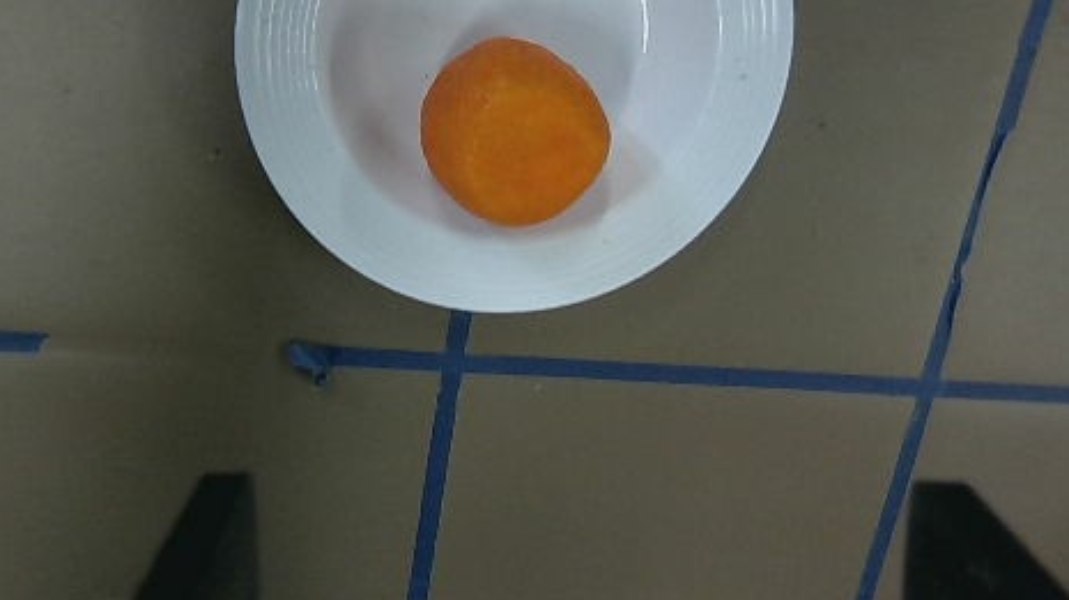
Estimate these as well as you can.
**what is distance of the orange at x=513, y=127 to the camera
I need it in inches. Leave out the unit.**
15.1

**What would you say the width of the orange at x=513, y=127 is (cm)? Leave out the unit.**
7.1

